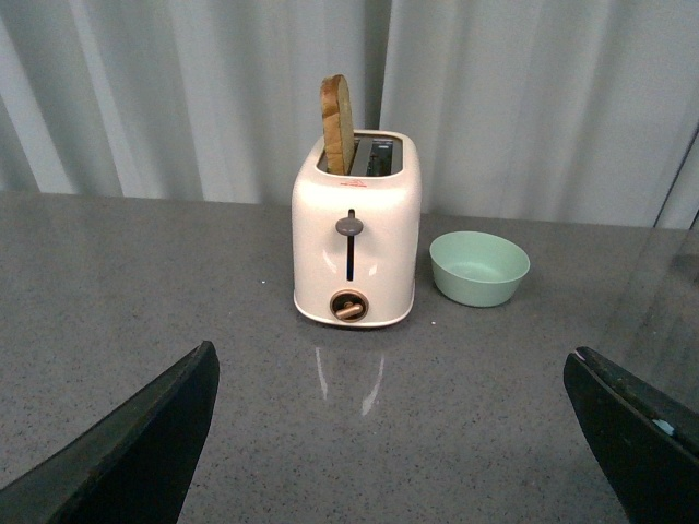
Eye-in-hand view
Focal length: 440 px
Could you estimate how far point <523, 259> is from the camera?
roughly 530 millimetres

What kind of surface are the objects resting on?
A dark grey, speckled tabletop

If I'm looking through this camera, how far away is the toaster at <355, 234>?
roughly 381 millimetres

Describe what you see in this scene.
A cream-coloured toaster with a slice of bread sticking up out of it stands next to a pale green bowl. Pale curtains hang behind them, and two dark gripper fingers reach in from the lower left and lower right.

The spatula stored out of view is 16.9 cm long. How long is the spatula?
16.9 cm

Is the mint-green bowl at <480, 268> nearer than 300 millimetres to the camera or not? Return a boolean.
false

